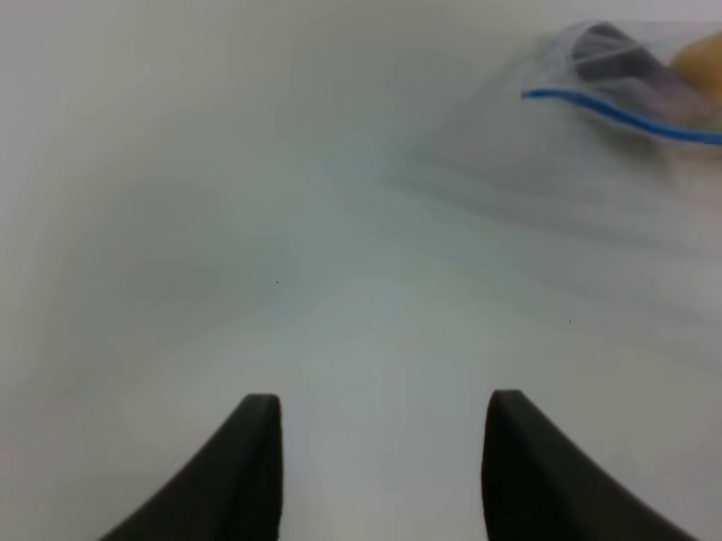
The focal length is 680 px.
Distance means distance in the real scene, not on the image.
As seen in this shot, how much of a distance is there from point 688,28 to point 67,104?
49.8cm

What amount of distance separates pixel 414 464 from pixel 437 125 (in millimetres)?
262

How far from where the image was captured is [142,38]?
553mm

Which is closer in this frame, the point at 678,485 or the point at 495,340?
the point at 678,485

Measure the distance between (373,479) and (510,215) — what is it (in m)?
0.210

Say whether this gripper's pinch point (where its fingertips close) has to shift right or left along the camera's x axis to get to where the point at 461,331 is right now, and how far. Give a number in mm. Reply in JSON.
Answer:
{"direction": "right", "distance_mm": 55}

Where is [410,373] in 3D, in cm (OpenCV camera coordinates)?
(2.5, 5.9, 40.8)

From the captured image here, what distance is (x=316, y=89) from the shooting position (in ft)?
1.750

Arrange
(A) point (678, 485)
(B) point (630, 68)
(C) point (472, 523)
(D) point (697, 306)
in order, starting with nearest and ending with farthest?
1. (A) point (678, 485)
2. (C) point (472, 523)
3. (D) point (697, 306)
4. (B) point (630, 68)

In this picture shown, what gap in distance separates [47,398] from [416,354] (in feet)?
0.701

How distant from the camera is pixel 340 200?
18.79 inches

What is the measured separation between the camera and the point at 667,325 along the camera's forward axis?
43.7 cm

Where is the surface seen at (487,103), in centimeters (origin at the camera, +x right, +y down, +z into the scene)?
(9.4, -13.3, 53.4)

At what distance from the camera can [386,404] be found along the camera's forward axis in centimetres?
39.7

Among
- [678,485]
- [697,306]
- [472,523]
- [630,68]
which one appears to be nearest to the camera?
[678,485]

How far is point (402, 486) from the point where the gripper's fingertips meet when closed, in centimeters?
26.1

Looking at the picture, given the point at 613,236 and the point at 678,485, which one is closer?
the point at 678,485

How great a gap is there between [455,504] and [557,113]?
0.315 metres

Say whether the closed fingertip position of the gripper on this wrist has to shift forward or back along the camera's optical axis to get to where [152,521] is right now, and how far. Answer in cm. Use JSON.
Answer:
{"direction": "back", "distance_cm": 3.2}

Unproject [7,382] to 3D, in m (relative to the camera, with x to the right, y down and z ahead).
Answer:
(-0.206, 0.062, 0.396)

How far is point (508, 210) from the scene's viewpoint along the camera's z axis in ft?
1.579

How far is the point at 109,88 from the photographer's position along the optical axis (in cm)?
52.1

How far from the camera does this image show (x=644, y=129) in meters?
0.522

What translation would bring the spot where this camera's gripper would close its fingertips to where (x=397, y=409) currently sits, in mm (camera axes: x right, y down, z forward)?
(14, 48, 271)

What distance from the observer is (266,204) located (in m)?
0.471

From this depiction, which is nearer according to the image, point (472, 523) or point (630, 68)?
point (472, 523)

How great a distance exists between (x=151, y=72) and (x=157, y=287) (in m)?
0.195
